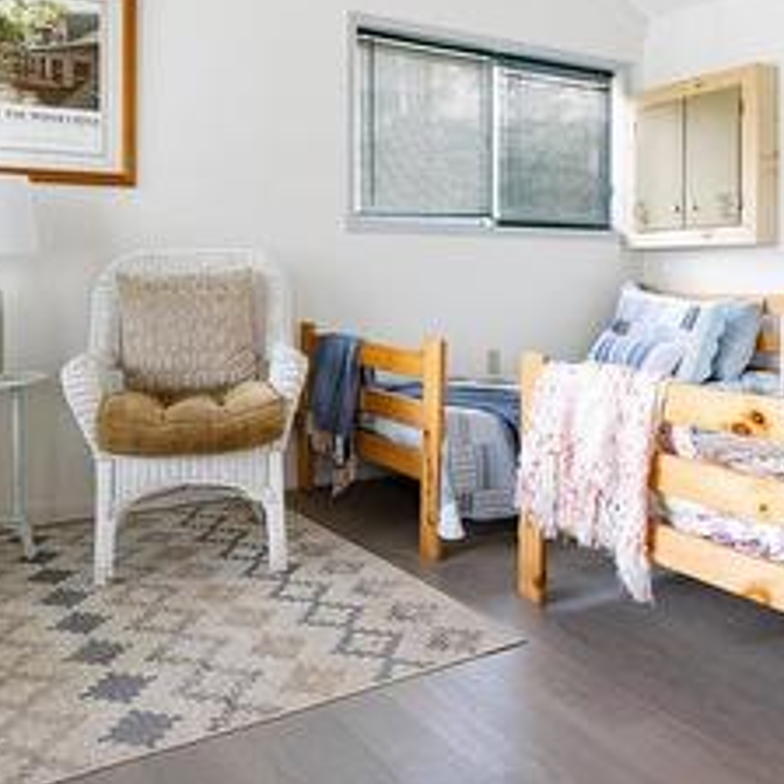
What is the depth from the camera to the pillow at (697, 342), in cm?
377.3
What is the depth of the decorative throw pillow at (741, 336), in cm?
382.8
